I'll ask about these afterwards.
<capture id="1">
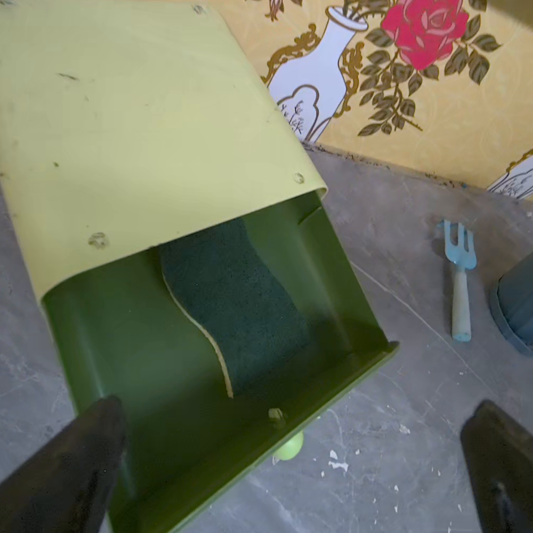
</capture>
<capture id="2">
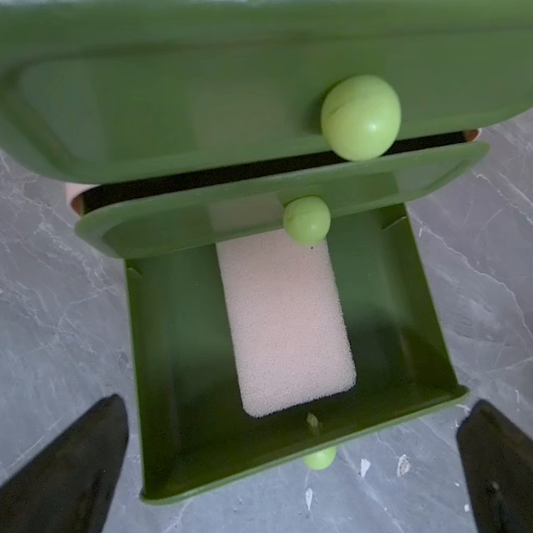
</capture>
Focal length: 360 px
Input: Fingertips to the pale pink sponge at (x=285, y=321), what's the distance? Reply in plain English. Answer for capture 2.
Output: approx 12 cm
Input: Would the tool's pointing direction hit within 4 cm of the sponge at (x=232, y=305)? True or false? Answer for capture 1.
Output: False.
